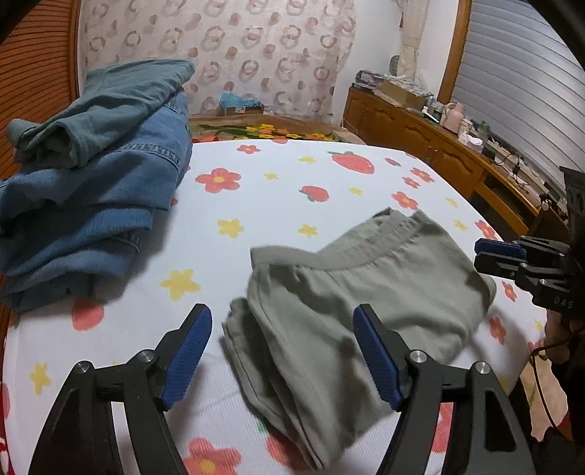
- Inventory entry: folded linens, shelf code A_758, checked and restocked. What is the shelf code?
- The shelf code is A_758.
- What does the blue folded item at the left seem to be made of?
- Denim
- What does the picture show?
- Black robot grippers near a crumpled grey-green cloth on a flower-patterned table, with a pile of folded blue fabric beside it.
- Let me know the depth of the point at pixel (437,153).
- It's about 129.5 cm away.
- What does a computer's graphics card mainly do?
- Renders images for display
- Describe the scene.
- A crumpled grey-green cloth lies on a white table covering printed with red and yellow flowers and fruit, with folded blue denim and another cloth piled at the left. Black gripper fingers reach in from the bottom, and another black gripper is at the right edge. Behind the table are a patterned curtain, a window with blinds and a wooden counter holding assorted items.
